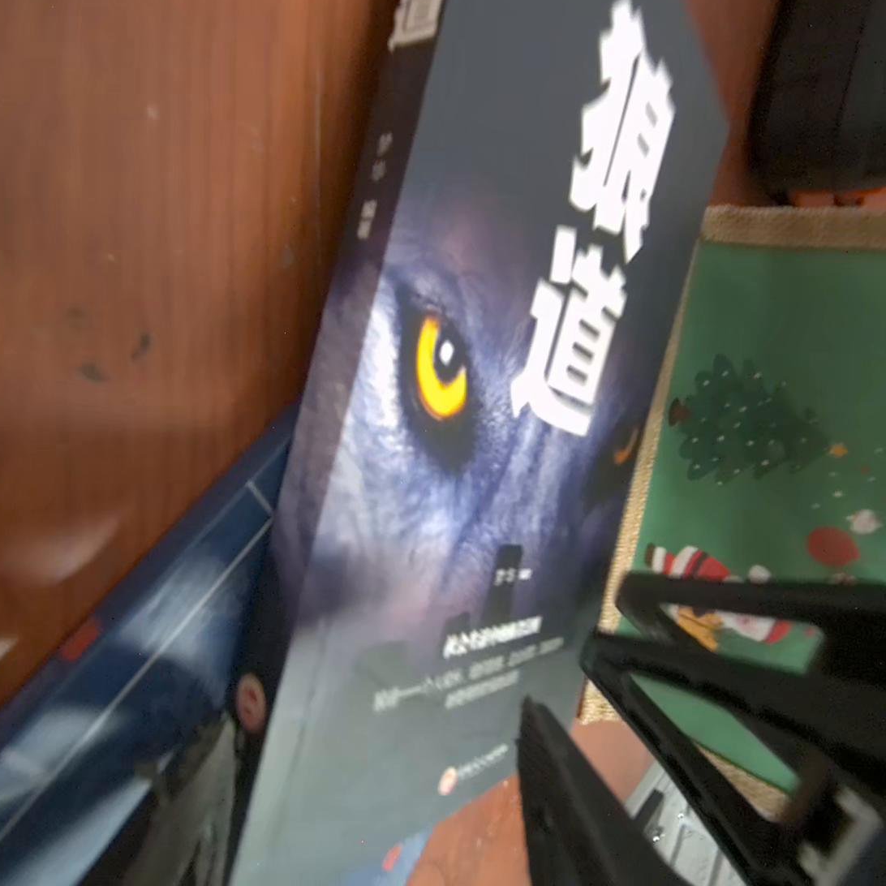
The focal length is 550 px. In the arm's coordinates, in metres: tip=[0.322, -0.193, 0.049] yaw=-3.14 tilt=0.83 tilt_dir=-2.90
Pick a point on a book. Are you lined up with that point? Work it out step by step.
Book: pixel (548, 130)
Spot straight below the gripper: (330, 676)
Error right in the image ≈ 0.061 m
Error up in the image ≈ 0.096 m
Image right, in the arm's axes = (cos(yaw), sin(yaw)) = (cos(-3.14), sin(-3.14)) = (-1.000, -0.002)
Image up, in the arm's axes = (-sin(yaw), cos(yaw)) = (0.002, -1.000)
Move = error right × image right + error up × image up = 0.061 × (-1.000, -0.002) + 0.096 × (0.002, -1.000) = (-0.061, -0.096) m
Goal = tip + move = (0.322, -0.193) + (-0.061, -0.096) = (0.261, -0.289) m
Distance to move = √((-0.061)² + (-0.096)²) = 0.114 m
Lined up (within 0.02 m)? 0.114 ≥ 0.02, so no
